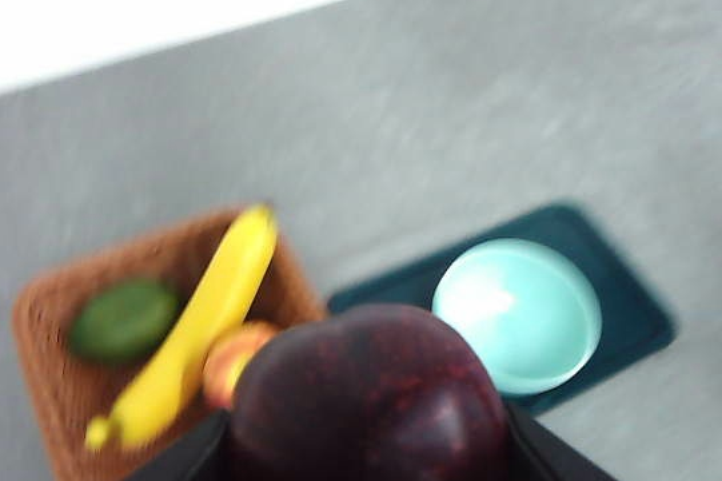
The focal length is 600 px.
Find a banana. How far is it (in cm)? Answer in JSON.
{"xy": [162, 390], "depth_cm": 40.8}
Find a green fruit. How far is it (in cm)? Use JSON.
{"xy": [128, 318], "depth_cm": 42.9}
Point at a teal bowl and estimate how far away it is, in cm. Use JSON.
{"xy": [521, 303], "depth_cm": 50.9}
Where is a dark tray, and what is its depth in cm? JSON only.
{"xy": [635, 324], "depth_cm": 52.0}
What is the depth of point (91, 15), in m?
0.587
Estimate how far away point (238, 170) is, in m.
0.579
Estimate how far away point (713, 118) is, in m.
0.655
